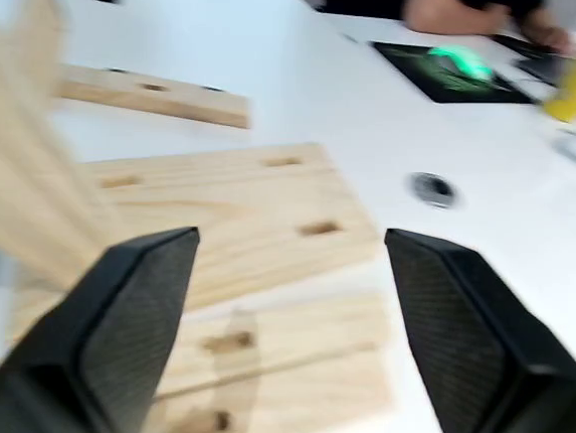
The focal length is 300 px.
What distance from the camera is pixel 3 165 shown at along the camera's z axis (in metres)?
0.106

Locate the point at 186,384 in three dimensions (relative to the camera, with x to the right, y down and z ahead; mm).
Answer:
(-50, 83, 148)

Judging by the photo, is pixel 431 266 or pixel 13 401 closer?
pixel 13 401

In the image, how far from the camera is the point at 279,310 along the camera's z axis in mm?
186

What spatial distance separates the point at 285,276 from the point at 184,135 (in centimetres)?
19.9

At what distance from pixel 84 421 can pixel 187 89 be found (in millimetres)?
353

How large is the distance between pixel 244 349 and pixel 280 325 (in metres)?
0.025

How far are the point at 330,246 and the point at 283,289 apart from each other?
0.053 metres

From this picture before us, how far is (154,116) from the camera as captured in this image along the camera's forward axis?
0.329 metres

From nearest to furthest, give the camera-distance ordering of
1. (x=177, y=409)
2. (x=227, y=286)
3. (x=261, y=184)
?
(x=177, y=409), (x=227, y=286), (x=261, y=184)

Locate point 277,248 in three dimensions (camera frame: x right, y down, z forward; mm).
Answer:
(-7, 23, 217)

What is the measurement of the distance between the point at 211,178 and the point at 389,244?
7.17 inches

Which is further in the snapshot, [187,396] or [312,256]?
[312,256]

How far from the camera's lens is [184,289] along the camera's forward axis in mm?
93

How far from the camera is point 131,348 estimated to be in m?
0.061

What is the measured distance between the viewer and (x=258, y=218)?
0.761 ft

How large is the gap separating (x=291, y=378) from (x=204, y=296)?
0.223 ft

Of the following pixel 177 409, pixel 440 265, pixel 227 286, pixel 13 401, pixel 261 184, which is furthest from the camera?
pixel 261 184

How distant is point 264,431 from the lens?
14.5 cm

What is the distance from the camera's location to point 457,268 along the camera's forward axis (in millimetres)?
66

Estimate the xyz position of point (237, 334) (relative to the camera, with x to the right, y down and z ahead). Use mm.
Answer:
(-28, 67, 170)

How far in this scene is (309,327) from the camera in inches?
7.10

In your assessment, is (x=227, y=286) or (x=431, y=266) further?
(x=227, y=286)
